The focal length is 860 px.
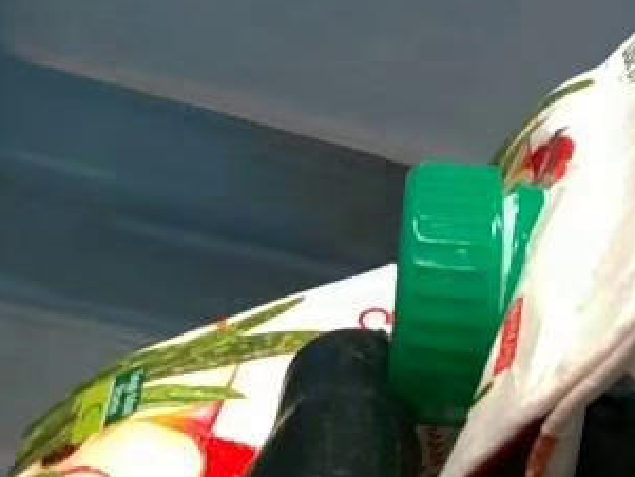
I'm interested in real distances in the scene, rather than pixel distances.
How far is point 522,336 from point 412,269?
14mm

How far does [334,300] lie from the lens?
116 mm

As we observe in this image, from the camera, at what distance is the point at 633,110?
75 mm

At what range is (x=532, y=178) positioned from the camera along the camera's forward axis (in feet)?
0.287

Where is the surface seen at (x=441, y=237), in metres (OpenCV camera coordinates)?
(0.012, 0.000, 0.080)

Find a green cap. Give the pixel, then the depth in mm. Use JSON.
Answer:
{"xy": [456, 288], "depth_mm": 77}

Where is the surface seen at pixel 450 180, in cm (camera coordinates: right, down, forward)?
(1.3, -0.6, 8.5)

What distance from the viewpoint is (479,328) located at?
0.077 m

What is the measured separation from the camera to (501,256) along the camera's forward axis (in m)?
0.078

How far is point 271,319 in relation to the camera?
120mm

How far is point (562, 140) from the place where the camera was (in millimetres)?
86

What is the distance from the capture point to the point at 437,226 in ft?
0.263
